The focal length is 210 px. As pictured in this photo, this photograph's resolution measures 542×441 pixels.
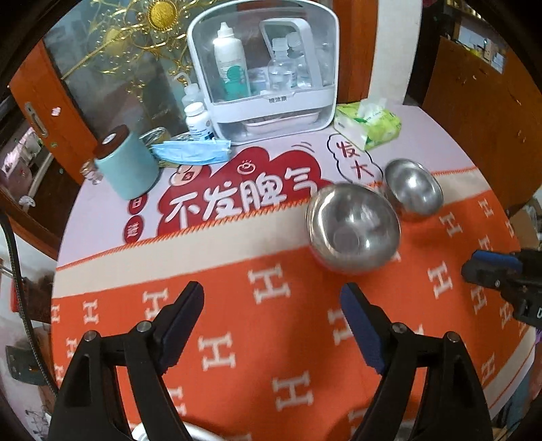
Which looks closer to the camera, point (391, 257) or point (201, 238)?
point (391, 257)

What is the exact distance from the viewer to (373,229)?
0.246 meters

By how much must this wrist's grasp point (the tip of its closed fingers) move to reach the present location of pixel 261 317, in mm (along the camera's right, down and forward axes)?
(-10, 78, 122)

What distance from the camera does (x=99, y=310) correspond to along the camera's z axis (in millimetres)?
264

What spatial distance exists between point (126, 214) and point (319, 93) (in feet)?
1.475

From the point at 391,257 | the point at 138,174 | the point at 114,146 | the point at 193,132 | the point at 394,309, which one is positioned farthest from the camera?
the point at 193,132

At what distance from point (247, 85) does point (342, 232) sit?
31.1cm

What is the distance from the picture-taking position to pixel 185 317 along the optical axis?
0.088 m

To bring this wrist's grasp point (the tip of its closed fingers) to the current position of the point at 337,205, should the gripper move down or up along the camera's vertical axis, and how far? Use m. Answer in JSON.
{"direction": "up", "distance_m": 0.066}

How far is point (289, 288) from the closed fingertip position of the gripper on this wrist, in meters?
0.146

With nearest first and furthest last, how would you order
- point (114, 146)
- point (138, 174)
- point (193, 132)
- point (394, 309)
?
point (394, 309) → point (114, 146) → point (138, 174) → point (193, 132)

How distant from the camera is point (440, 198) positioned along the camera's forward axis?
24.5cm

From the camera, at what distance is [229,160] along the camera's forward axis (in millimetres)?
394

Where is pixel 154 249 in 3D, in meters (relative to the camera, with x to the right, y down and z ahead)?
(-0.194, 0.033, 0.313)

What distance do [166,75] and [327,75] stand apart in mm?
372

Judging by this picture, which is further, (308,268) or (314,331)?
(308,268)

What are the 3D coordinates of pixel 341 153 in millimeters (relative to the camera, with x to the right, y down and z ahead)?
(144, -153, 379)

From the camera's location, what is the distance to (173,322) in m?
0.076

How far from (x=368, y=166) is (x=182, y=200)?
35.9cm

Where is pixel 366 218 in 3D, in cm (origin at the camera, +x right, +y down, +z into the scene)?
(12.6, -1.5, 25.1)

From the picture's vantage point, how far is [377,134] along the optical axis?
341 mm

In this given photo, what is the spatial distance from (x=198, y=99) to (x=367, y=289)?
46.6cm

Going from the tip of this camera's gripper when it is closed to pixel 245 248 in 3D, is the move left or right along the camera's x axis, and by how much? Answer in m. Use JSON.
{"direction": "left", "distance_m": 0.035}

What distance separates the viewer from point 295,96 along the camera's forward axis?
12.36 inches

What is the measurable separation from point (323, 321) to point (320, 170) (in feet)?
0.837

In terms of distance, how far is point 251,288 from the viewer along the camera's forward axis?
271 mm

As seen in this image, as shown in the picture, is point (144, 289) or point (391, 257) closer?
point (391, 257)
